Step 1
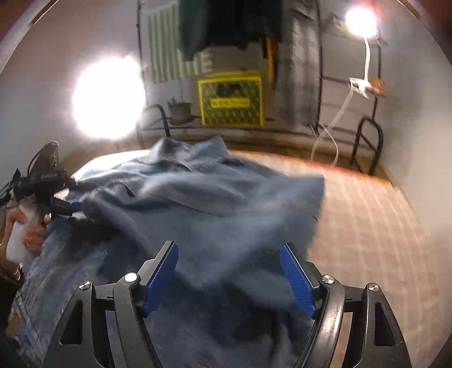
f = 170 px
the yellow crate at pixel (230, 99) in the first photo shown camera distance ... 782 millimetres
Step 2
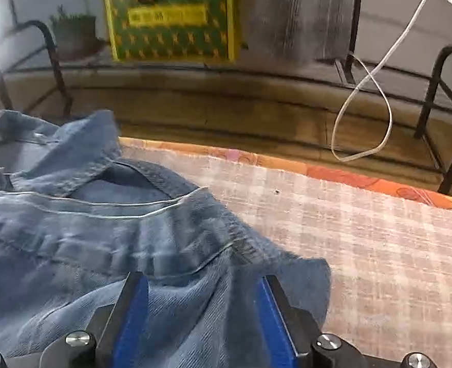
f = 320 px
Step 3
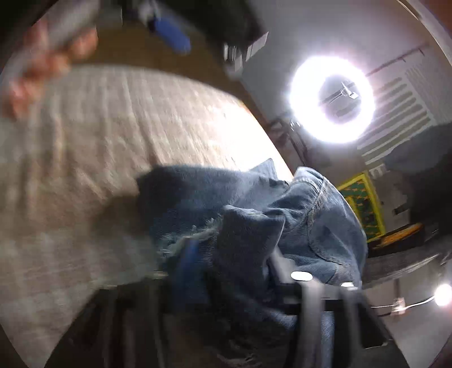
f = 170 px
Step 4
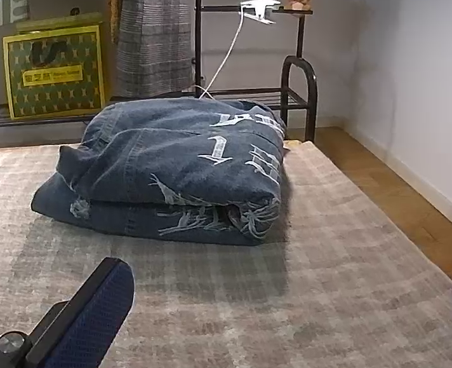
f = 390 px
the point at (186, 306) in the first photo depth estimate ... 160 millimetres
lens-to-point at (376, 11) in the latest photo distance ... 1454 millimetres
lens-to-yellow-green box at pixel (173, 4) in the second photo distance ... 668 millimetres
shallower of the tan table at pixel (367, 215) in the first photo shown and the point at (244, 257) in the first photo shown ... the point at (244, 257) in the first photo shown
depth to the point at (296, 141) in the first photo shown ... 1138 millimetres
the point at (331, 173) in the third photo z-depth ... 880 millimetres
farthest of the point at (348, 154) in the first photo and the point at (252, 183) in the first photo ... the point at (348, 154) in the first photo
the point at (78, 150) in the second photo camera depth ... 291 millimetres
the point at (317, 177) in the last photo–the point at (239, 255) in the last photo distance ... 252 millimetres
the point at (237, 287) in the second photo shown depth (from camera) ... 170 millimetres
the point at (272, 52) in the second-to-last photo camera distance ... 1241 millimetres
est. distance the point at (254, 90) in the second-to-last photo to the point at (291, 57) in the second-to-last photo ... 520 millimetres
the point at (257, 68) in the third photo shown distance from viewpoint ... 1394 millimetres
